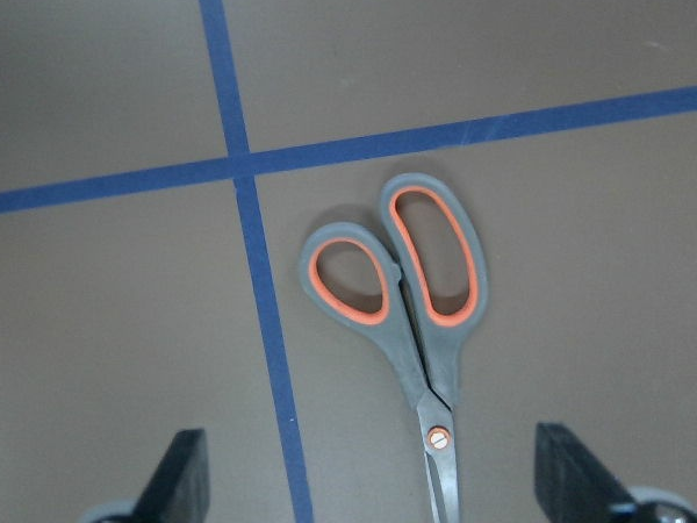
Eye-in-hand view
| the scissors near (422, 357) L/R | right |
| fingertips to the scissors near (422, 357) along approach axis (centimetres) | 9.0 |
